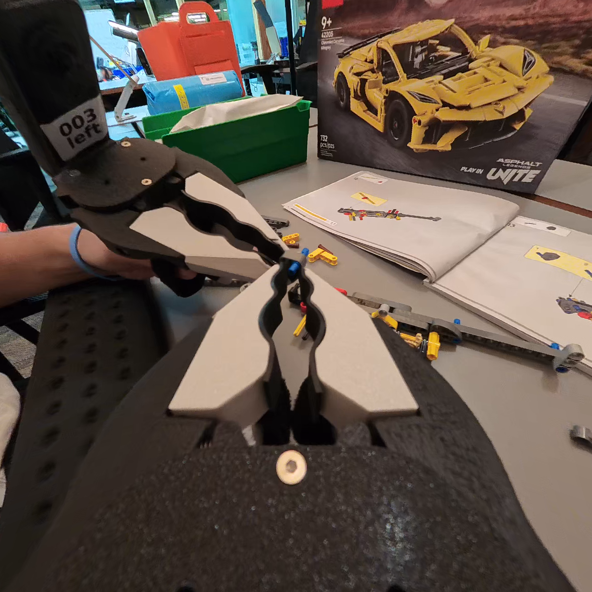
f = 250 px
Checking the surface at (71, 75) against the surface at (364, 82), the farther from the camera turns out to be the surface at (364, 82).
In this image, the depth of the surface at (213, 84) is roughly 98.4 cm.
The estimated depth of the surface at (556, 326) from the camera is 20.2 cm.
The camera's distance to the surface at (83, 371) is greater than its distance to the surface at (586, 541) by 7.0 cm.
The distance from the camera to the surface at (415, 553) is 3.9 cm.
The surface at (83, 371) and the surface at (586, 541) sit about 32.2 cm from each other.
